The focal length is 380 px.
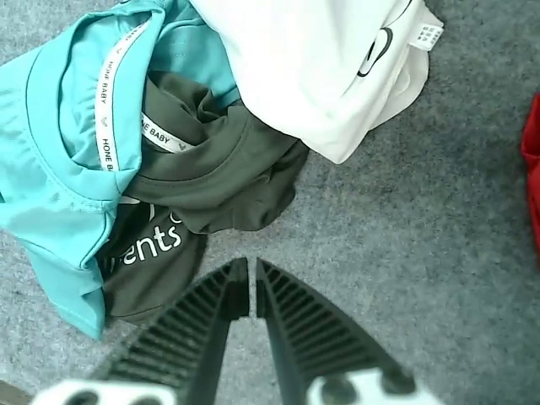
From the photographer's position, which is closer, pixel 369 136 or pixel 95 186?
pixel 95 186

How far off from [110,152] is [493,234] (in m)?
0.246

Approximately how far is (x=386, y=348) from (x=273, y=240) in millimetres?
106

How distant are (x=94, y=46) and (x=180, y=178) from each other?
0.325ft

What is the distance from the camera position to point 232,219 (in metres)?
0.257

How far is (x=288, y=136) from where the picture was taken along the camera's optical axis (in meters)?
0.245

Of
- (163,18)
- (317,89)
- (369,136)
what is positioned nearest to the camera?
(317,89)

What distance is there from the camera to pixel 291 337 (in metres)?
0.093

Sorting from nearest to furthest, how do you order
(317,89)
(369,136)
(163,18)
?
(317,89) < (163,18) < (369,136)

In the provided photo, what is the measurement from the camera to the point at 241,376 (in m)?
0.282

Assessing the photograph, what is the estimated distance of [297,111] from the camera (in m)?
0.213

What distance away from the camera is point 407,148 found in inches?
10.12

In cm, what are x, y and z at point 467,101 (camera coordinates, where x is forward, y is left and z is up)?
(25.0, -13.0, 6.7)

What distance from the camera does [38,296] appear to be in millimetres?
307

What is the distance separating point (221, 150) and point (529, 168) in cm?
19.5

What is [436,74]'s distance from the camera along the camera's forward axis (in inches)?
9.97

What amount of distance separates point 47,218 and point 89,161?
0.043 metres

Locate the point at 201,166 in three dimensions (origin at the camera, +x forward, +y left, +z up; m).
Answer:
(0.240, 0.043, 0.023)

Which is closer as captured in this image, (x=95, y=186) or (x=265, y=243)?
(x=95, y=186)

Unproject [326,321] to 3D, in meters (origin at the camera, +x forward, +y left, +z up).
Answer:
(0.098, -0.015, -0.030)

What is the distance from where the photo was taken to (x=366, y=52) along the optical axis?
20.0cm

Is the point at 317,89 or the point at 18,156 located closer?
the point at 317,89
